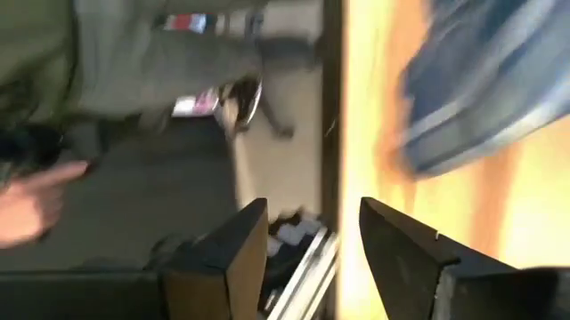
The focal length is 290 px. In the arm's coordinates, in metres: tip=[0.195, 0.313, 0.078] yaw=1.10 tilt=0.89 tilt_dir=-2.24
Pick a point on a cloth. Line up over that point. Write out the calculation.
Cloth: pixel (487, 75)
Going straight down, the gripper lands at: (421, 175)
Gap right in the image ≈ 0.025 m
Gap up in the image ≈ 0.052 m
Image right, in the arm's axes = (cos(yaw), sin(yaw)) = (cos(1.10), sin(1.10)) = (0.454, 0.891)
Image up, in the arm's axes = (-sin(yaw), cos(yaw)) = (-0.891, 0.454)
Move = gap right * image right + gap up * image up = 0.025 * (0.454, 0.891) + 0.052 * (-0.891, 0.454) = (-0.035, 0.046) m
Goal = tip + move = (0.195, 0.313) + (-0.035, 0.046) = (0.160, 0.359) m
Distance to move = sqrt((-0.035)^2 + 0.046^2) = 0.058 m
Lined up to begin with (within 0.02 m)? 0.058 >= 0.02, so no
